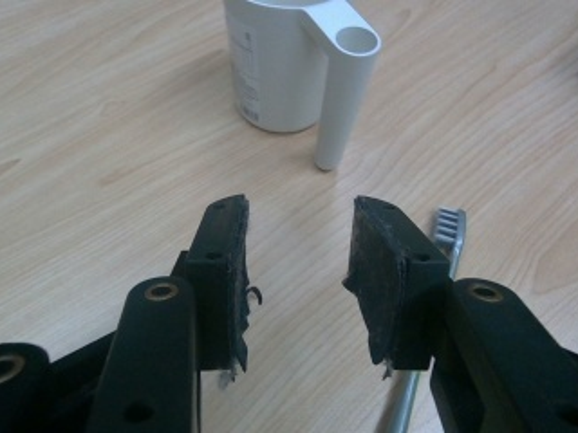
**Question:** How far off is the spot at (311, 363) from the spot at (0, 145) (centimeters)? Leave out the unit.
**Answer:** 25.5

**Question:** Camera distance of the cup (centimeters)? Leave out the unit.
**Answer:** 22.4

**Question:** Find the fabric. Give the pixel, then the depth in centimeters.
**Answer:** Not visible.

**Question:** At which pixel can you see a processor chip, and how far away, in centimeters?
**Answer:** Not in frame.

